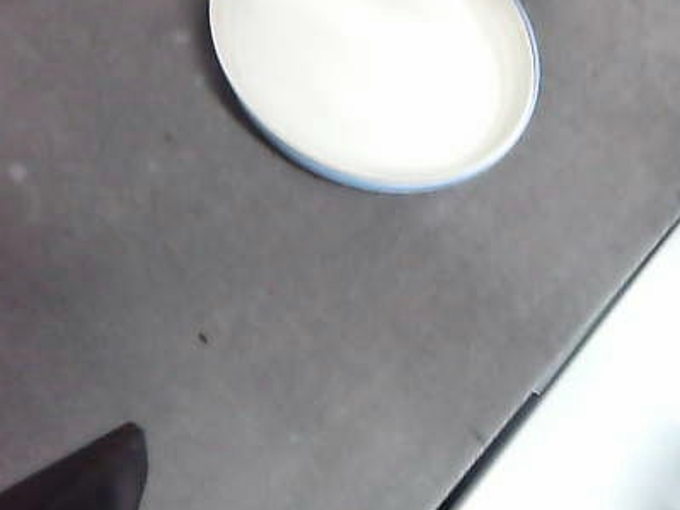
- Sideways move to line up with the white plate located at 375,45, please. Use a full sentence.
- Measured left/right from the fingertips, the white plate located at 375,45 sits 1.5 in left.
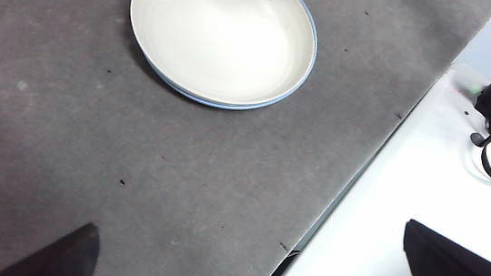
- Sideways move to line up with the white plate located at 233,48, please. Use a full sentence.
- Measured left/right from the fingertips, the white plate located at 233,48 sits 0.9 in left.
